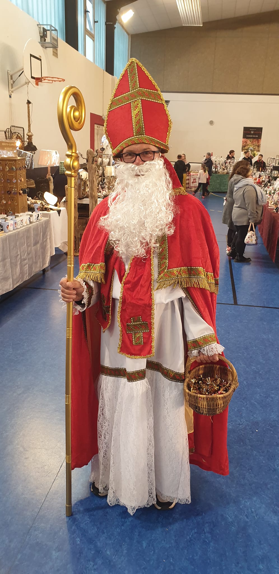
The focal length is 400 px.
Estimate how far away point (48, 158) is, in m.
6.996
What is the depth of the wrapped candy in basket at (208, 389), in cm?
169.9
